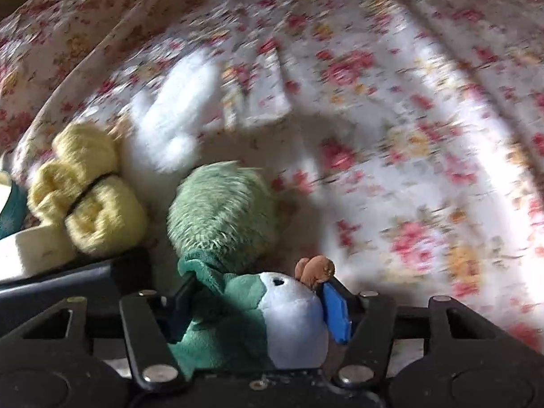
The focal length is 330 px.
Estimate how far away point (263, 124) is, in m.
0.244
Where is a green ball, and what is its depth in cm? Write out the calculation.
Position in the image: (220, 214)
Endpoints: (175, 199), (276, 230)
Apparent size = √((276 - 175)² + (230 - 199)²) = 106 px
Real size ≈ 5.9 cm
Depth = focal length × real size / apparent size = 330 × 5.9 / 106 = 18.4 cm
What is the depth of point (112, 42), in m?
0.341
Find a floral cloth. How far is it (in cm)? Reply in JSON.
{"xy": [416, 77], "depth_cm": 23.9}
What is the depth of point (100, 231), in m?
0.179
